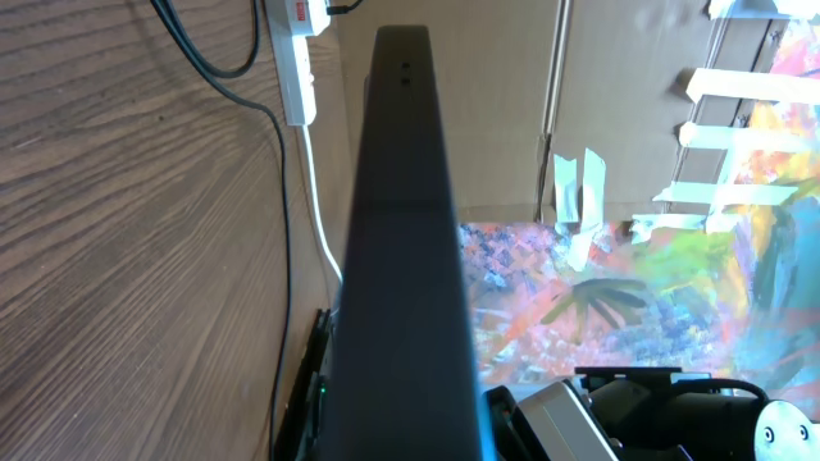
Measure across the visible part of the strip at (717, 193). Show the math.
True size ≈ 30.8 cm
Opposite edges: (663, 191), (788, 196)
Apparent size = √((788 − 663)² + (196 − 191)²) = 125 px
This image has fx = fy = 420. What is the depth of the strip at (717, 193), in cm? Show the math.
Depth = focal length × true size / apparent size = 420 × 30.8 / 125 = 103.5 cm
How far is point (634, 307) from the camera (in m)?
1.176
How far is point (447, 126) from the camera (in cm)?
90.7
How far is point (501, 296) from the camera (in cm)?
115.3
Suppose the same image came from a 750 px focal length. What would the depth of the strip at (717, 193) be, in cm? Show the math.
Depth = focal length × true size / apparent size = 750 × 30.8 / 125 = 184.8 cm
